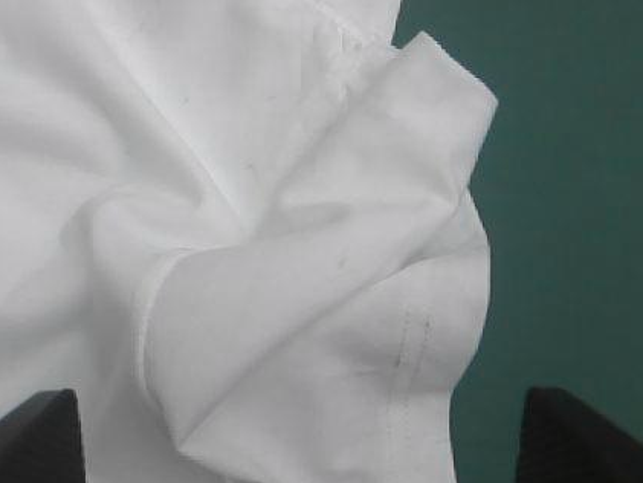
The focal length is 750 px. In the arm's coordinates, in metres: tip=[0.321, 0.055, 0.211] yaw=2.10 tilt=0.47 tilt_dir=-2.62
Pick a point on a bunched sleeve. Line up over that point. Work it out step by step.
Bunched sleeve: at (335, 356)
Spot straight below the gripper: (288, 389)
Offset right in the picture ≈ 0.014 m
Offset up in the picture ≈ 0.009 m
Picture right, in the arm's axes = (cos(yaw), sin(yaw)) = (cos(2.10), sin(2.10)) = (-0.505, 0.863)
Picture up, in the arm's axes = (-sin(yaw), cos(yaw)) = (-0.863, -0.505)
Move = offset right * picture right + offset up * picture up = 0.014 * (-0.505, 0.863) + 0.009 * (-0.863, -0.505) = (-0.015, 0.008) m
Target = tip + move = (0.321, 0.055) + (-0.015, 0.008) = (0.306, 0.063) m
Length of the move = sqrt((-0.015)^2 + 0.008^2) = 0.017 m
Lined up to begin with (within 0.02 m)? 0.017 < 0.02, so yes
